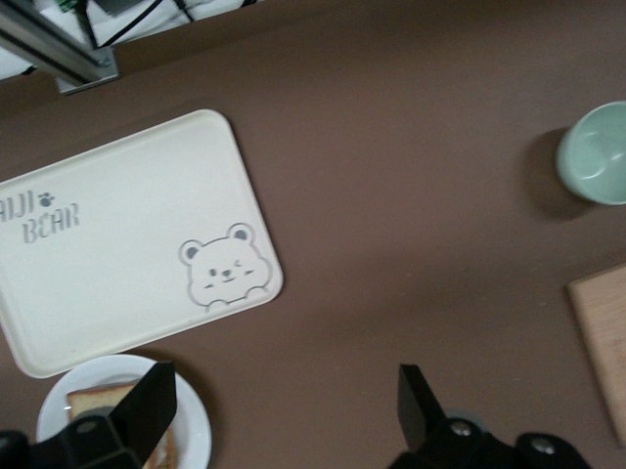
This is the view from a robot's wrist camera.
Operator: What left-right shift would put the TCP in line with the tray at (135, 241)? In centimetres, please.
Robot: Left by 23.0 centimetres.
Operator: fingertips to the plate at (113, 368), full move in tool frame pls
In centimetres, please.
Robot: Left by 25.2 centimetres, down by 15.3 centimetres, forward by 31.9 centimetres.
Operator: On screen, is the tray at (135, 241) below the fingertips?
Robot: Nope.
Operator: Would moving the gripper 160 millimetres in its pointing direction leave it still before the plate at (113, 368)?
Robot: Yep.
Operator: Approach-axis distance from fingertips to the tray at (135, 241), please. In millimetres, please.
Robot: 354 millimetres.
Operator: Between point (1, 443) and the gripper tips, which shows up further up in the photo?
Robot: The gripper tips.
